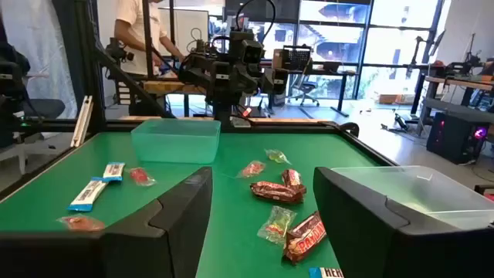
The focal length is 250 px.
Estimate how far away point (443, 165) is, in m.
2.484
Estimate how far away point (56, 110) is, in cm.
231.2
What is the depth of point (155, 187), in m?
0.449
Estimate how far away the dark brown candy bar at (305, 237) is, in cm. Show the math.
Actual span ≈ 3.2 cm
Edges: (295, 227), (314, 246)
Apparent span = √((314 - 295)² + (246 - 227)²) = 27 px
Distance = focal length · actual span / apparent span = 250 · 3.2 / 27 = 29.6 cm
